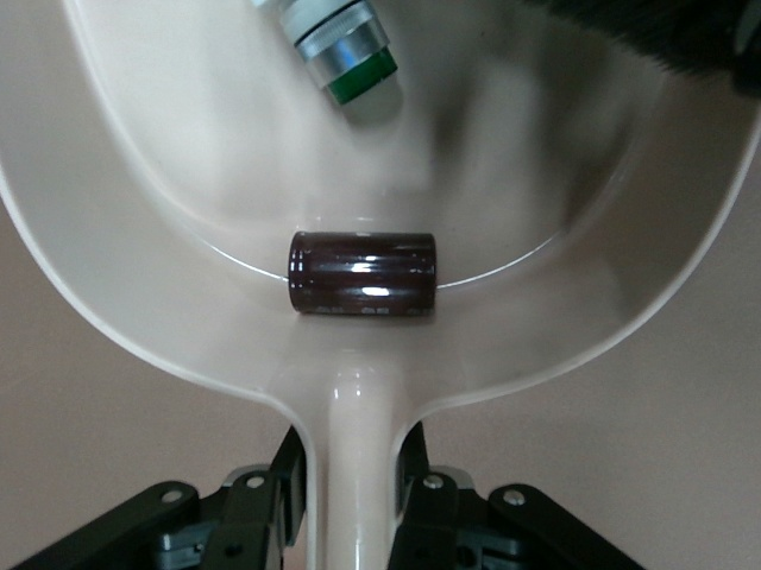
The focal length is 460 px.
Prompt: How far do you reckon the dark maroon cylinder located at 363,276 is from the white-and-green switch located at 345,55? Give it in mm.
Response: roughly 75 mm

